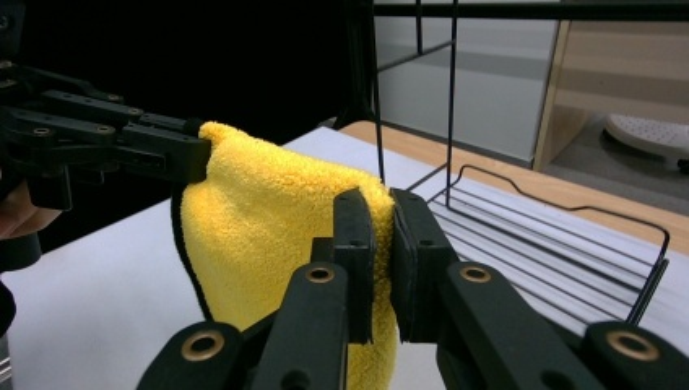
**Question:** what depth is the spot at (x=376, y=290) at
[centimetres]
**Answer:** The camera is 9.5 centimetres from the spot at (x=376, y=290).

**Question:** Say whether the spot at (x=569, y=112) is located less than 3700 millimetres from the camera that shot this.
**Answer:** Yes

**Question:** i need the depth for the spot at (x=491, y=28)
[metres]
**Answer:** The depth is 1.324 metres.

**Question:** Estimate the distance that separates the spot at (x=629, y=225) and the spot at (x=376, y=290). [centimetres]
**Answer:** Roughly 42.4 centimetres in a straight line.

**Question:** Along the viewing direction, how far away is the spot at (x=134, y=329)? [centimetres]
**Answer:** The spot at (x=134, y=329) sits about 33.1 centimetres away.

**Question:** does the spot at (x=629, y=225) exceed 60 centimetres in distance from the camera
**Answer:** No

